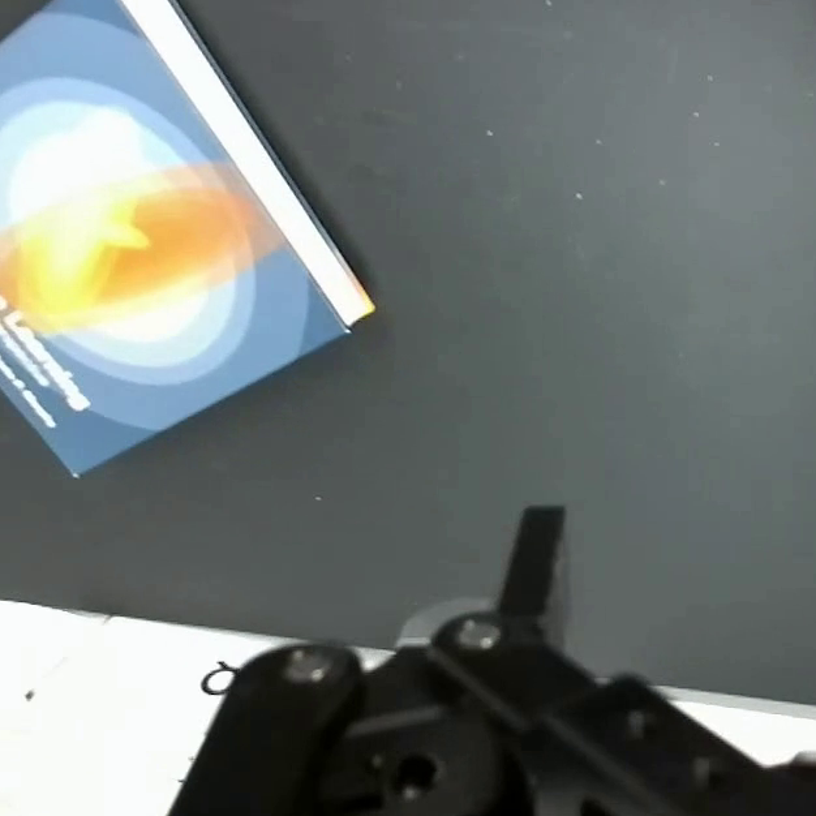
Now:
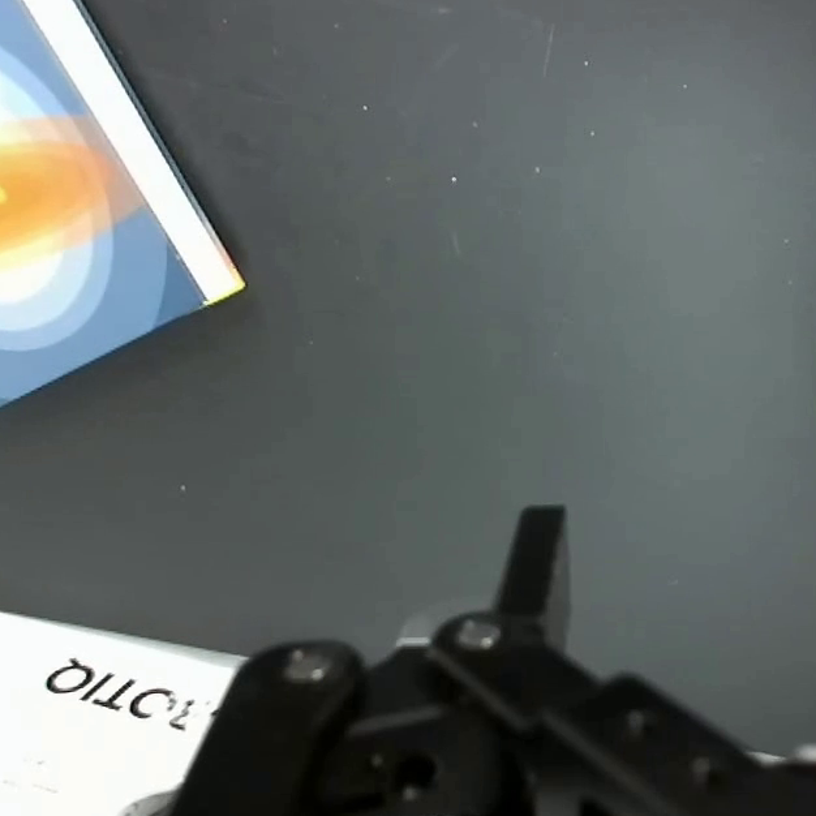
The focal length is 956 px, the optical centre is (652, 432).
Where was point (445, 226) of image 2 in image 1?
[570, 241]
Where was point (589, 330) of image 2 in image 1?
[715, 332]
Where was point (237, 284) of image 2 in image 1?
[368, 308]
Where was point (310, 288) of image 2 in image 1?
[439, 307]
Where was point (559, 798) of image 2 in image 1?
on the gripper
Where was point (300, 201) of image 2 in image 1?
[427, 225]
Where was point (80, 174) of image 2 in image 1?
[222, 217]
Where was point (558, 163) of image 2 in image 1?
[681, 175]
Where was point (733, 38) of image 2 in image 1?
out of view
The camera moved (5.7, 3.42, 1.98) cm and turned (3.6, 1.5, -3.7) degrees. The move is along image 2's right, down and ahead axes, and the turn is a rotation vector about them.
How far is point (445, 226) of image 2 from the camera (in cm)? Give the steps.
In image 1: (570, 241)
Lens distortion: small
Without the rotation = (570, 241) rotated by (-3.6, -1.5, 3.7) degrees = (556, 297)
Disparity in x = 556 - 445 = 111 px
Pixels from centre = 556 - 652 = -96 px
Depth = (focal length * move right - pixels from centre * move ahead) / disparity = (956 * 5.7 - (-96) * 1.98) / 111 = (5449.2 - (-190.08)) / 111 = 5639.28 / 111 = 50.8 cm
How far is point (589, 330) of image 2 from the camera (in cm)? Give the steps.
In image 1: (715, 332)
Lens distortion: small
Without the rotation = (715, 332) rotated by (-3.6, -1.5, 3.7) degrees = (694, 396)
Disparity in x = 694 - 589 = 105 px
Pixels from centre = 694 - 652 = 42 px
Depth = (focal length * move right - pixels from centre * move ahead) / disparity = (956 * 5.7 - 42 * 1.98) / 105 = (5449.2 - 83.16) / 105 = 5366.04 / 105 = 51.1 cm
